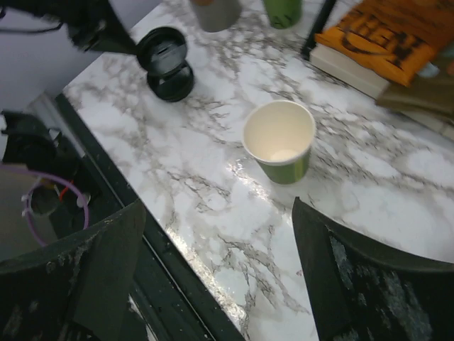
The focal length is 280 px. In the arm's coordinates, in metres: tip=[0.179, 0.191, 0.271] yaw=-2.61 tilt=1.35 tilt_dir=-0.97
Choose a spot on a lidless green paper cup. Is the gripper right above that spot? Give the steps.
Lidless green paper cup: at (279, 129)
Spot straight below the gripper: (279, 270)
Offset right in the picture ≈ 0.027 m
Offset up in the picture ≈ 0.160 m
Picture right, in the arm's axes = (cos(yaw), sin(yaw)) = (cos(-2.61), sin(-2.61)) = (-0.862, -0.507)
Picture up, in the arm's axes = (-sin(yaw), cos(yaw)) = (0.507, -0.862)
Move = offset right × picture right + offset up × picture up = 0.027 × (-0.862, -0.507) + 0.160 × (0.507, -0.862) = (0.058, -0.152) m
Goal = tip + move = (0.179, 0.191) + (0.058, -0.152) = (0.237, 0.039) m
Distance to move = √(0.058² + (-0.152)²) = 0.163 m
Lined up (within 0.02 m)? 0.163 ≥ 0.02, so no
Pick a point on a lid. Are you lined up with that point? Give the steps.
Lid: at (163, 49)
Spot straight below the gripper: (279, 270)
Offset right in the picture ≈ -0.151 m
Offset up in the picture ≈ 0.350 m
Picture right, in the arm's axes = (cos(yaw), sin(yaw)) = (cos(-2.61), sin(-2.61)) = (-0.862, -0.507)
Picture up, in the arm's axes = (-sin(yaw), cos(yaw)) = (0.507, -0.862)
Move = offset right × picture right + offset up × picture up = -0.151 × (-0.862, -0.507) + 0.350 × (0.507, -0.862) = (0.308, -0.225) m
Goal = tip + move = (0.179, 0.191) + (0.308, -0.225) = (0.487, -0.034) m
Distance to move = √(0.308² + (-0.225)²) = 0.381 m
Lined up (within 0.02 m)? 0.381 ≥ 0.02, so no
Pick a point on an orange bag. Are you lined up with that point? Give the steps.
Orange bag: at (391, 37)
Spot straight below the gripper: (279, 270)
Offset right in the picture ≈ 0.197 m
Offset up in the picture ≈ 0.297 m
Picture right, in the arm's axes = (cos(yaw), sin(yaw)) = (cos(-2.61), sin(-2.61)) = (-0.862, -0.507)
Picture up, in the arm's axes = (-sin(yaw), cos(yaw)) = (0.507, -0.862)
Move = offset right × picture right + offset up × picture up = 0.197 × (-0.862, -0.507) + 0.297 × (0.507, -0.862) = (-0.019, -0.356) m
Goal = tip + move = (0.179, 0.191) + (-0.019, -0.356) = (0.160, -0.165) m
Distance to move = √((-0.019)² + (-0.356)²) = 0.357 m
Lined up (within 0.02 m)? 0.357 ≥ 0.02, so no
